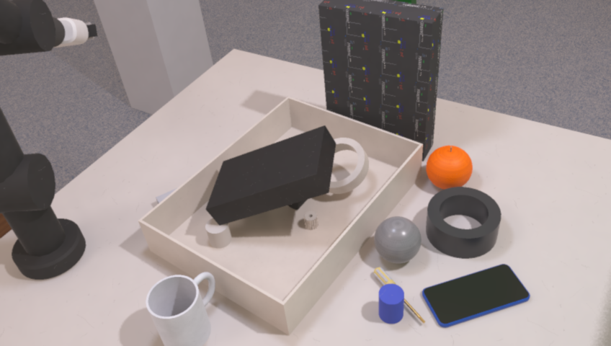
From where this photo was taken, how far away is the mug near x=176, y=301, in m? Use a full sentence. The camera sees the mug near x=176, y=301 at a depth of 0.861 m.
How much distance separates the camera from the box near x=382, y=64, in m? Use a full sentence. The distance between the lens and the box near x=382, y=64 is 0.997 m.
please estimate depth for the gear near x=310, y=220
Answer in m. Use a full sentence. As far as I can tell, the gear near x=310, y=220 is 0.970 m from the camera.
